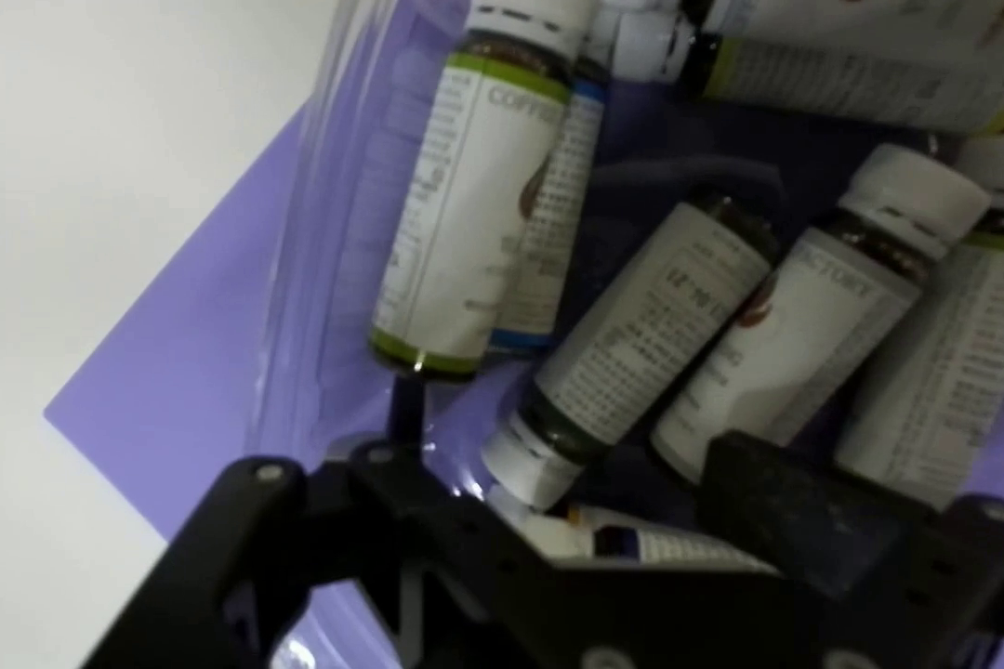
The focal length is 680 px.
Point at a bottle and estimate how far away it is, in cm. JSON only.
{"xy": [839, 294], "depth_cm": 13.2}
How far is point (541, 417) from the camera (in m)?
0.14
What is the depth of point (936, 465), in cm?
13.9
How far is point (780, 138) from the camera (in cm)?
15.7
